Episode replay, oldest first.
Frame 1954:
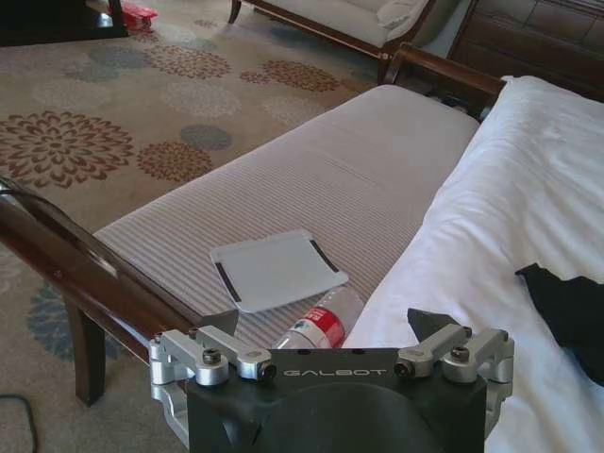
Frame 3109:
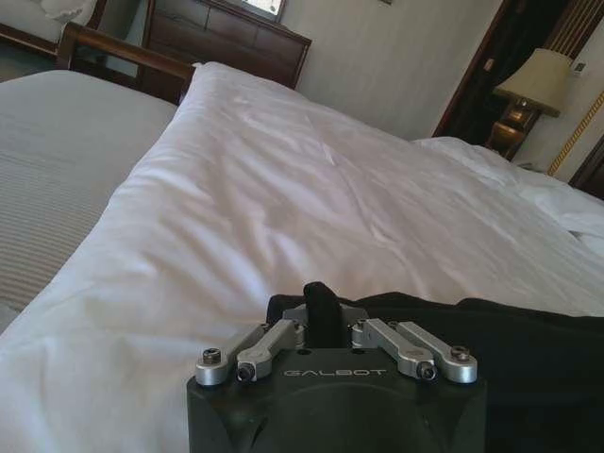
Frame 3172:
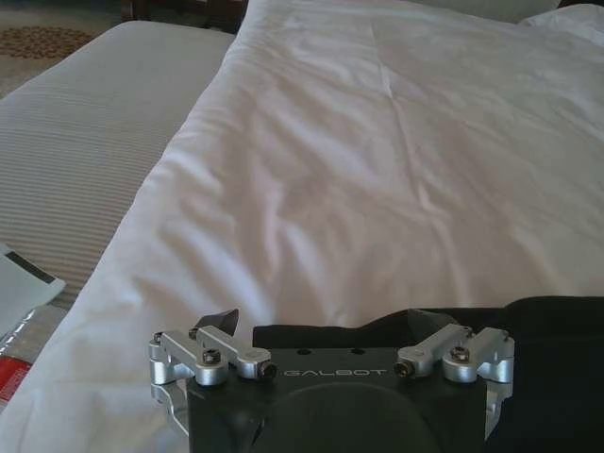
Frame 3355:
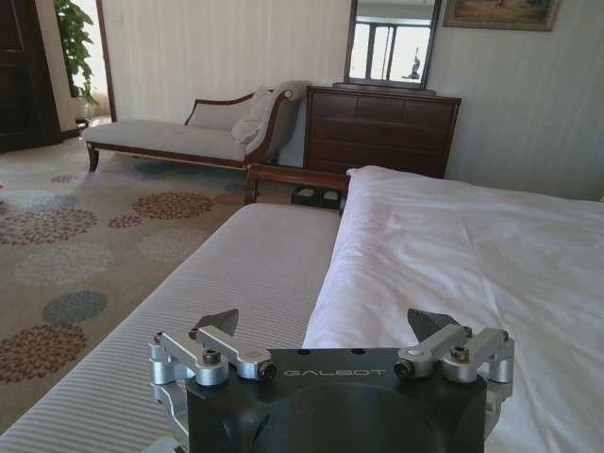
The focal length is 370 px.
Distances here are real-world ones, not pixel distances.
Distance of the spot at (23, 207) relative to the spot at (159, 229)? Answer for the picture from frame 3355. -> approx 3.4 feet
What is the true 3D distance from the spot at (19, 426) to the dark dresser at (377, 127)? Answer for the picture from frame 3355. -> Looks like 9.1 feet.
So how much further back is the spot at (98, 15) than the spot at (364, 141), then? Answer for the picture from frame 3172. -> Around 7.0 feet deeper.
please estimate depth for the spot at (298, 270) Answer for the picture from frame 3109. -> About 1.1 feet from the camera.
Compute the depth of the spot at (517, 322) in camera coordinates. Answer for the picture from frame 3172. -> Around 0.9 feet.
